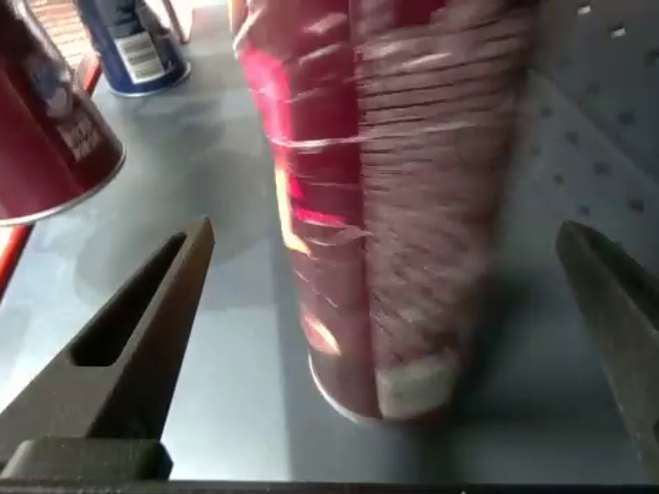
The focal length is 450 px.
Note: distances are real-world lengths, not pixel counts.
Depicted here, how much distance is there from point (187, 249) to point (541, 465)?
0.490 feet

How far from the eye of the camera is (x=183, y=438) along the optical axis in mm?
188

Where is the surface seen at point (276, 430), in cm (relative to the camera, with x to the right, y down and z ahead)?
(-2.2, 7.6, 18.7)

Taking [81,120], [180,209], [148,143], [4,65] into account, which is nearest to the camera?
[4,65]

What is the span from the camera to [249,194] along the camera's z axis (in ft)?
0.936

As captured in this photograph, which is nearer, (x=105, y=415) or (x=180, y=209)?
(x=105, y=415)

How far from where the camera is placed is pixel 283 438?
18.4cm

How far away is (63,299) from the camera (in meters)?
0.239

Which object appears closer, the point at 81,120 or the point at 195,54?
the point at 81,120

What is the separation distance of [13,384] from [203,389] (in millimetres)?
86

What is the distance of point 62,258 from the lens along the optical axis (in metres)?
0.260

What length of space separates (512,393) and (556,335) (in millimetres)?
35

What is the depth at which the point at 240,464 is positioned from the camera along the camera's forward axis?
7.05 inches

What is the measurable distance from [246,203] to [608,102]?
0.649 feet

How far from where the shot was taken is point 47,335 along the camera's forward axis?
0.737 feet

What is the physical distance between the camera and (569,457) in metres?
0.163

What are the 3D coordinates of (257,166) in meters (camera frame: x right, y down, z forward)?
(-0.047, -0.054, 0.302)

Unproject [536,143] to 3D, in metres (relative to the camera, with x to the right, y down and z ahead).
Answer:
(0.113, -0.057, 0.238)

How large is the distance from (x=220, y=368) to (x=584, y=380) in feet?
0.518

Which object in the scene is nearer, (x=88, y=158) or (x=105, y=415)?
(x=105, y=415)

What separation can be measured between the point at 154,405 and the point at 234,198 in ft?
0.674

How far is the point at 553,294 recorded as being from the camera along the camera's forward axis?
0.209m

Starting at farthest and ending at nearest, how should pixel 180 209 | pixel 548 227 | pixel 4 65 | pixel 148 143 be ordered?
1. pixel 148 143
2. pixel 180 209
3. pixel 548 227
4. pixel 4 65
